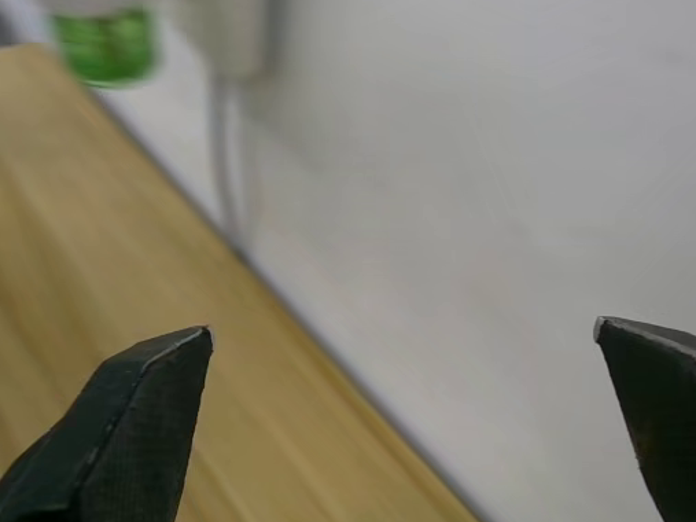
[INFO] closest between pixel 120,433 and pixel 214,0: Pixel 120,433.
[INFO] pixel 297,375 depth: 34cm.
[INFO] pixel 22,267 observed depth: 37cm.
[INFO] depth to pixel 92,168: 46cm.
